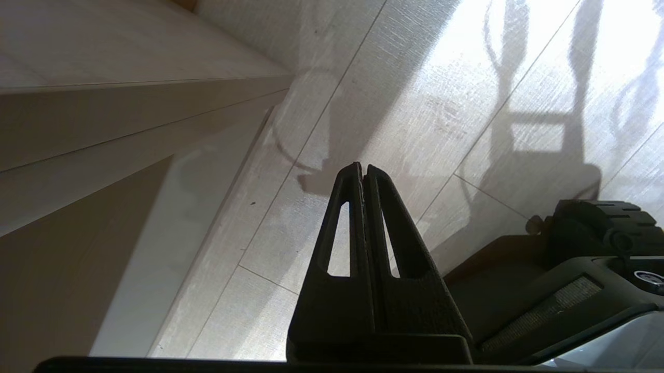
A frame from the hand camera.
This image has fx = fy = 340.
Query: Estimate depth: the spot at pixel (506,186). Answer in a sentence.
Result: The camera is separated from the spot at pixel (506,186) by 474 mm.
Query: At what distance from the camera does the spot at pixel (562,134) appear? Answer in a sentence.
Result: The camera depth at the spot at pixel (562,134) is 447 mm.
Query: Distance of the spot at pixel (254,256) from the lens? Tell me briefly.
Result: The depth of the spot at pixel (254,256) is 521 mm.
